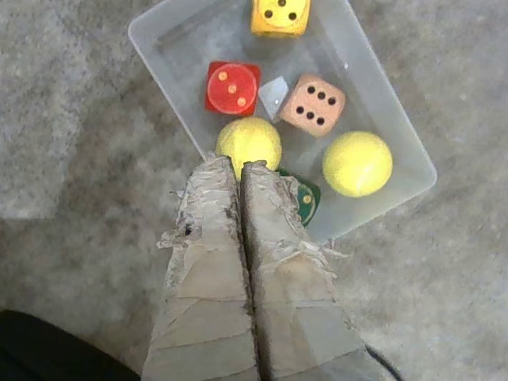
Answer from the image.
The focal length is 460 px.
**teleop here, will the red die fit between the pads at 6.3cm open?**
Yes

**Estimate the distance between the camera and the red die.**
Relative to the camera, the red die sits at a depth of 43.5cm.

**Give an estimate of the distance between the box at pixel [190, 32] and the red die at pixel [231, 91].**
The box at pixel [190, 32] and the red die at pixel [231, 91] sit about 9.1cm from each other.

